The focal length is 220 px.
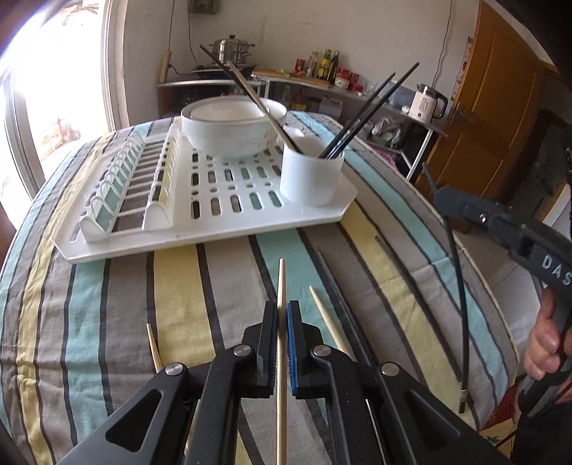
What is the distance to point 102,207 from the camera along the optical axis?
0.643 ft

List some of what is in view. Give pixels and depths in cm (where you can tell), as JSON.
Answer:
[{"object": "bowls", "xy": [228, 132], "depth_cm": 23.0}, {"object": "pale wooden chopstick", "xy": [282, 286]}, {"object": "striped tablecloth", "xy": [178, 286], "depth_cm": 17.3}, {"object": "white cup", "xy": [311, 178], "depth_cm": 21.7}, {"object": "dark chopstick", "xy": [336, 286], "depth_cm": 19.5}, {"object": "white dish rack", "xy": [200, 229], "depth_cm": 20.4}]

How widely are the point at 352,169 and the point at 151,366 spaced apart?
1.268 feet

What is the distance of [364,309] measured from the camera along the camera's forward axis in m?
0.186

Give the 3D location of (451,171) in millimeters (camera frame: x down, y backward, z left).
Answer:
(-570, -1168, -1219)

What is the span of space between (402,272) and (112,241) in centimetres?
31.2

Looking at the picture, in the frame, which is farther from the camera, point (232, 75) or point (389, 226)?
point (389, 226)

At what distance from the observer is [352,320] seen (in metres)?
0.175

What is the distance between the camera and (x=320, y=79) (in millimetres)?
1092

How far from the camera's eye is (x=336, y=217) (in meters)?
0.229

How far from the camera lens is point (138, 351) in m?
0.130

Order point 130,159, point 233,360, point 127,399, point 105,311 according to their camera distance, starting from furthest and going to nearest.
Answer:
point 130,159, point 105,311, point 127,399, point 233,360

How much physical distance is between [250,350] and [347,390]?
40mm

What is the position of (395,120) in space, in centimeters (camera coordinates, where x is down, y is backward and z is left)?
(-91.2, -119.3, -78.9)

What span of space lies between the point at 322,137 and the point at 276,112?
0.183 m

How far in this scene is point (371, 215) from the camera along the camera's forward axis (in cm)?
27.4

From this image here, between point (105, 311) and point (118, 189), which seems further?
point (118, 189)

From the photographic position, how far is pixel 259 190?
0.258 m
